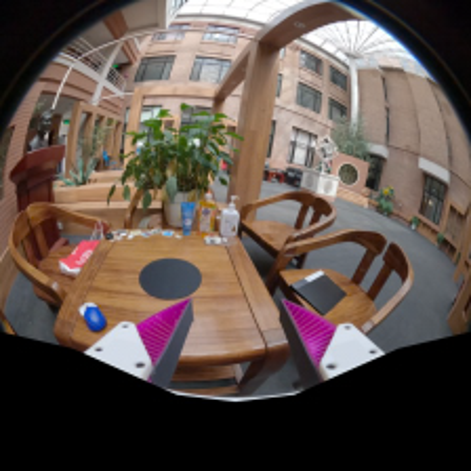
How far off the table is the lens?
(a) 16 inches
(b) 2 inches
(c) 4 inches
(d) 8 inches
a

